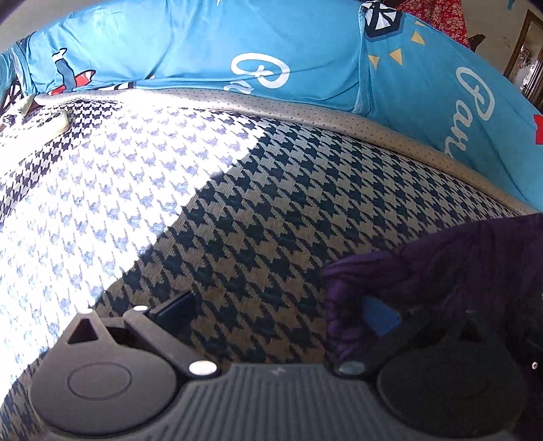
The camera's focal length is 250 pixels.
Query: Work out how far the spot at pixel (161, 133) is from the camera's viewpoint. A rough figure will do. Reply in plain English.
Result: The camera depth at the spot at pixel (161, 133) is 24 cm.
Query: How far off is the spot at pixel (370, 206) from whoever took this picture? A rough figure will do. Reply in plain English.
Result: The picture puts the spot at pixel (370, 206) at a depth of 22 cm.
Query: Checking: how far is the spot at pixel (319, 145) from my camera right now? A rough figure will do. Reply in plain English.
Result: The spot at pixel (319, 145) appears at a camera distance of 26 cm.
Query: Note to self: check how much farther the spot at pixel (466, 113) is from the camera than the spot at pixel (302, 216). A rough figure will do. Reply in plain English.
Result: The front-to-back separation from the spot at pixel (302, 216) back to the spot at pixel (466, 113) is 4 cm.
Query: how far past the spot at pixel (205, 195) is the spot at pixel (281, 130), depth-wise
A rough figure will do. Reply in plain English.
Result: The range offset of the spot at pixel (281, 130) beyond the spot at pixel (205, 195) is 6 cm.
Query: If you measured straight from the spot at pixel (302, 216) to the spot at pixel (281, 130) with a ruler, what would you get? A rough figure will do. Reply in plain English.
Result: The distance of the spot at pixel (302, 216) from the spot at pixel (281, 130) is about 12 cm.
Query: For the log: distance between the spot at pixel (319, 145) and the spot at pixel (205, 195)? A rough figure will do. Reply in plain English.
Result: Straight-line distance, the spot at pixel (319, 145) to the spot at pixel (205, 195): 13 cm.
